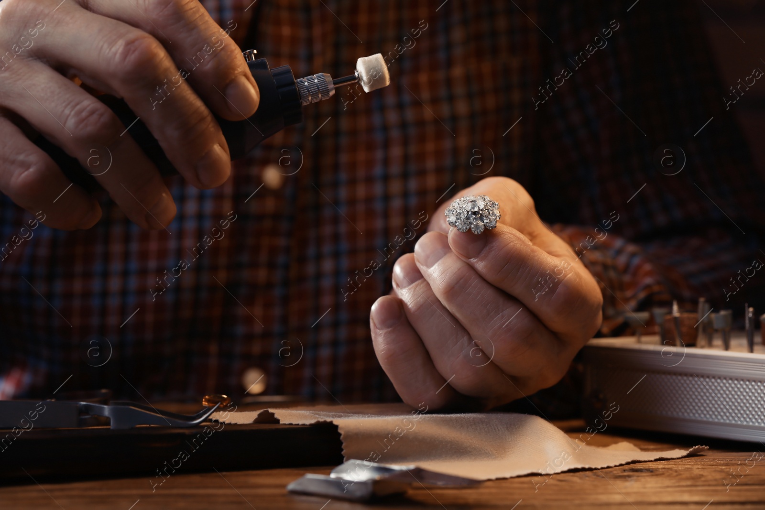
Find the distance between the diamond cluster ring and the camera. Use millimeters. 385
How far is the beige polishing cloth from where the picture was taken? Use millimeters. 366
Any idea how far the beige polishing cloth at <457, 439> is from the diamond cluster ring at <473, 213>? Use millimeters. 89
